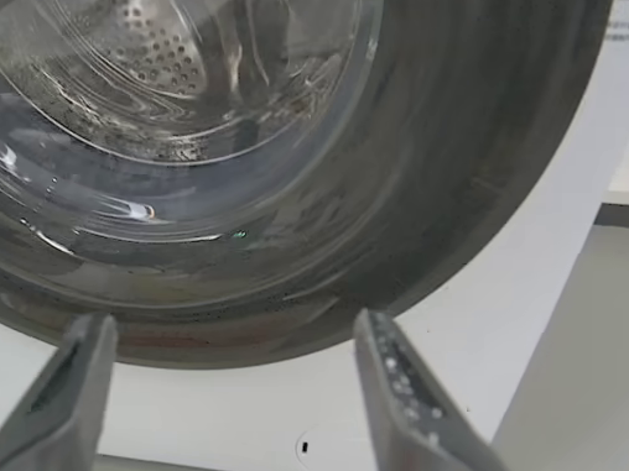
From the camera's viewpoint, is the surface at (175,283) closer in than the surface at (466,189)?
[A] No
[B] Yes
[A] No

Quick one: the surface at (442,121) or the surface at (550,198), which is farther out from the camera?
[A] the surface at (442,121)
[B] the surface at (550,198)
[B] the surface at (550,198)

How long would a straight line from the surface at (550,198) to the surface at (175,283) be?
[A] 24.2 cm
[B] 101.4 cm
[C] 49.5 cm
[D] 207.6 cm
[A] 24.2 cm

